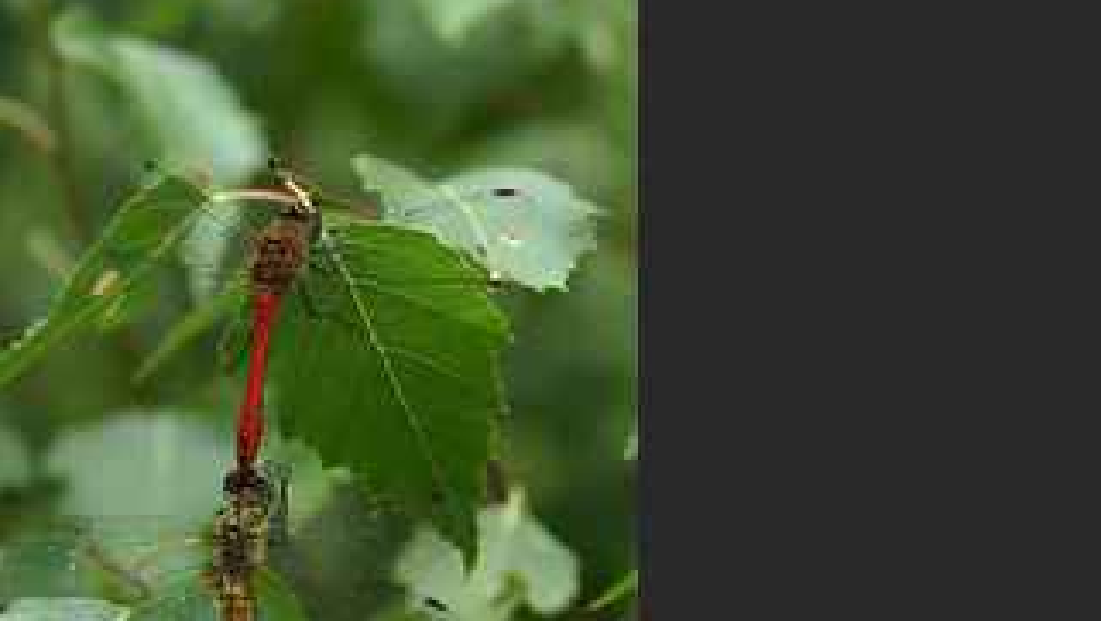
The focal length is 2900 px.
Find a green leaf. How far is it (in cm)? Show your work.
Location: (396, 372)
Endpoints: (354, 224), (468, 557)
Apparent size = √((468 − 354)² + (557 − 224)²) = 352 px
True size ≈ 4.0 cm
Depth = focal length × true size / apparent size = 2900 × 4.0 / 352 = 33.0 cm
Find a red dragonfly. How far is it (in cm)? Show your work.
Location: (289, 269)
Endpoints: (238, 468), (337, 197)
Apparent size = √((337 − 238)² + (468 − 197)²) = 289 px
True size ≈ 3.3 cm
Depth = focal length × true size / apparent size = 2900 × 3.3 / 289 = 33.1 cm
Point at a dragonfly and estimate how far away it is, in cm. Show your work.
Location: (193, 567)
Endpoints: (1, 574), (437, 605)
Apparent size = √((437 − 1)² + (605 − 574)²) = 437 px
True size ≈ 5.3 cm
Depth = focal length × true size / apparent size = 2900 × 5.3 / 437 = 35.2 cm
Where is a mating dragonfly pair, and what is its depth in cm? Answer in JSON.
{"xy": [258, 478], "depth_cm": 33.6}
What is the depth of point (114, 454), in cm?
46.5
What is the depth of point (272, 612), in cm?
34.1
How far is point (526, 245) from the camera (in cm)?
34.1
